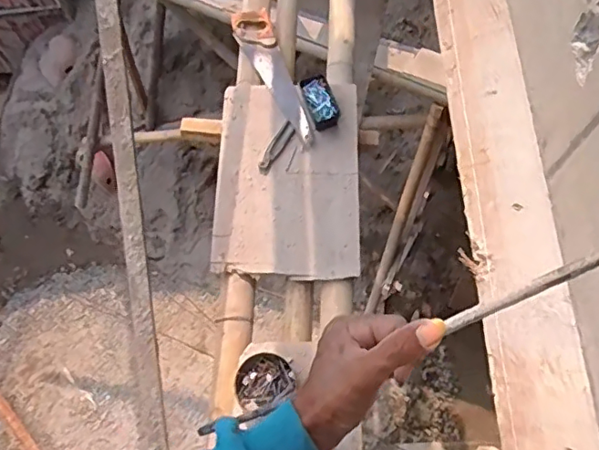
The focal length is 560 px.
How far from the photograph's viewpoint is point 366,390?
1.262 ft

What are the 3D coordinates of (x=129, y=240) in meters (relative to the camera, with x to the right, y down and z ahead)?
(-0.308, 0.027, 1.030)

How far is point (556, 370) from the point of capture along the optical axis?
23.32 inches

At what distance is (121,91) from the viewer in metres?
0.998

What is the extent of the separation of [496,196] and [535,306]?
13.6 centimetres

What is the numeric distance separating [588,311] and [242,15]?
134.1cm

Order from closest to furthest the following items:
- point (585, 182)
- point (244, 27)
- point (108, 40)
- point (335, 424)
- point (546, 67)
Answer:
point (335, 424)
point (585, 182)
point (546, 67)
point (108, 40)
point (244, 27)

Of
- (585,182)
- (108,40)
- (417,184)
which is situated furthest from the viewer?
(417,184)

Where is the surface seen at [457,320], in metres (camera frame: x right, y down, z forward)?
(0.105, 0.063, 0.373)

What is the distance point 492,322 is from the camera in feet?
2.069

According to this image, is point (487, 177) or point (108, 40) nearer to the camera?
point (487, 177)

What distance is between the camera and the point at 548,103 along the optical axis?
0.636 m

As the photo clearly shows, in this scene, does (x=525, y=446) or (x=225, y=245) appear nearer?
(x=525, y=446)

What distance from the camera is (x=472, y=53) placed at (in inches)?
29.12

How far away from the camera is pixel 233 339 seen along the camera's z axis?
137.8cm

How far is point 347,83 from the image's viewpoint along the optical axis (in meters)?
1.469

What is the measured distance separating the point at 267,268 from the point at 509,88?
0.812 meters

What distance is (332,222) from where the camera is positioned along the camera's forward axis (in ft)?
4.668

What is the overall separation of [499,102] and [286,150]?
83.0 centimetres

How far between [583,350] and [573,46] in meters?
0.316

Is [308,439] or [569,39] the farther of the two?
[569,39]

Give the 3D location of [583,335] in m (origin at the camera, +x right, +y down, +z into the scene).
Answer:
(0.295, 0.114, 0.579)

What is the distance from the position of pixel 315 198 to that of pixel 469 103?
0.749 metres
